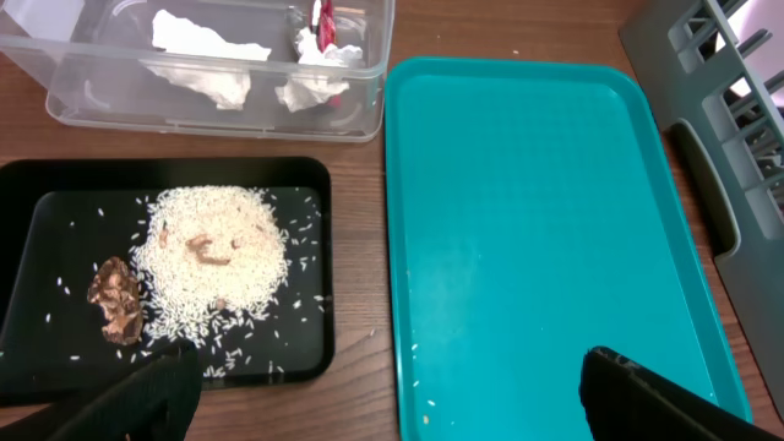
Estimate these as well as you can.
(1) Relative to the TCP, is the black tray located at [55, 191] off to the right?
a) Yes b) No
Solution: b)
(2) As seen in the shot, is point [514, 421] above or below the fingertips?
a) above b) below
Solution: b)
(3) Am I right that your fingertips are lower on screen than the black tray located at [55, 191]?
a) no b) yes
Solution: b)
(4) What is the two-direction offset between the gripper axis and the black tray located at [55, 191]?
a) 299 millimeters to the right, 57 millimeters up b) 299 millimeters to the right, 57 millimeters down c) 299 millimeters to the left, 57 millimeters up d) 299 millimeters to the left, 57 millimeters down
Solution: d)
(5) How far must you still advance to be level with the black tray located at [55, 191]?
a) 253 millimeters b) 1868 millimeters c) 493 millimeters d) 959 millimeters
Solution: a)
